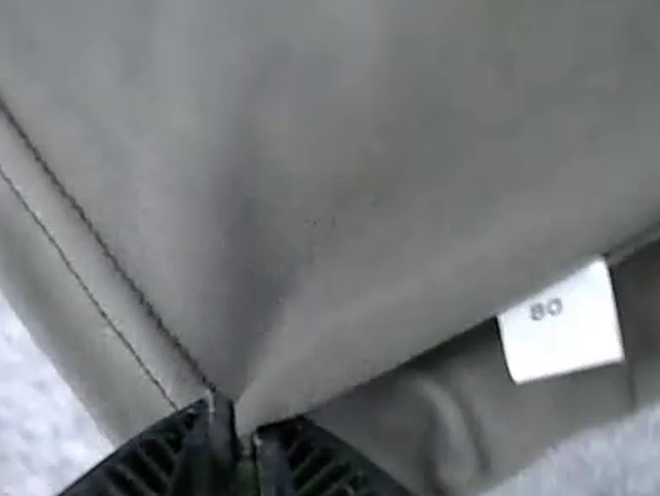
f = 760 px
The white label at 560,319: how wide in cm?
Around 2.1 centimeters, I'd say.
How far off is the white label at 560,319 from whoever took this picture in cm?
Close to 14.2 centimeters.
